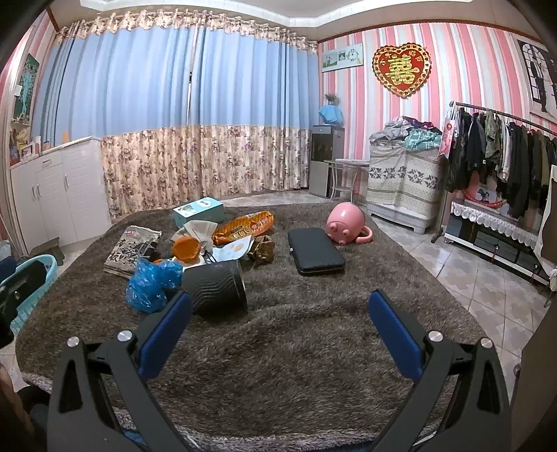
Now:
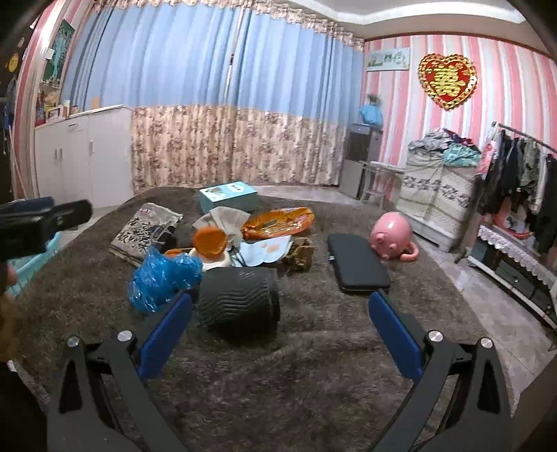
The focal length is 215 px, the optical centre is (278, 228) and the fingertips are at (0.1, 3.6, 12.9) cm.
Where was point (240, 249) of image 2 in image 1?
[212, 253]
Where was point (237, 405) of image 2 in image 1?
[219, 365]
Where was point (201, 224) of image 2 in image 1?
[177, 237]
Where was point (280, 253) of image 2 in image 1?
[244, 250]
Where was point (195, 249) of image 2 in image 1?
[175, 257]
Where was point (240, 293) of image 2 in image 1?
[213, 281]
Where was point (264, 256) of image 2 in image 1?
[232, 255]
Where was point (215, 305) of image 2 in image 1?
[194, 292]
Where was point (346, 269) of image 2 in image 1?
[303, 256]
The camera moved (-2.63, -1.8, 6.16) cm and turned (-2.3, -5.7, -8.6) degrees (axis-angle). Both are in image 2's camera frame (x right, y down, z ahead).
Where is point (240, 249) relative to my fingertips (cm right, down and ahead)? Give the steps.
In image 1: (212, 253)
Lens distortion: small
Without the rotation = (212, 253) rotated by (2.3, 5.7, 8.6) degrees = (233, 236)
Parallax in y = 236 − 249 = -13 px
Pixels from centre = 236 − 228 = 8 px
Depth = (focal length × move down − pixels from centre × move ahead) ÷ parallax = (215 × (-1.8) − 8 × 6.16) ÷ (-13) = (-387 − 49.28) ÷ (-13) = -436.28 ÷ (-13) = 33.6 cm
Right of the camera ≈ -6.1 cm
Down from the camera ≈ 3.4 cm
Offset = (right, down, depth) − fingertips = (-6.1, 3.4, 33.6) − (0.1, 3.6, 12.9) = (-6.2, -0.2, 20.7) cm
Between the fingers? no
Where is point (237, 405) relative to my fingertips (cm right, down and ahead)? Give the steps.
In image 1: (219, 365)
Lens distortion: too large to triangulate
Depth by eye ≈ 12.0 cm
Right of the camera ≈ -3.2 cm
Down from the camera ≈ 13.5 cm
Offset = (right, down, depth) − fingertips = (-3.2, 13.5, 12.0) − (0.1, 3.6, 12.9) = (-3.3, 9.9, -0.9) cm
Between the fingers? no
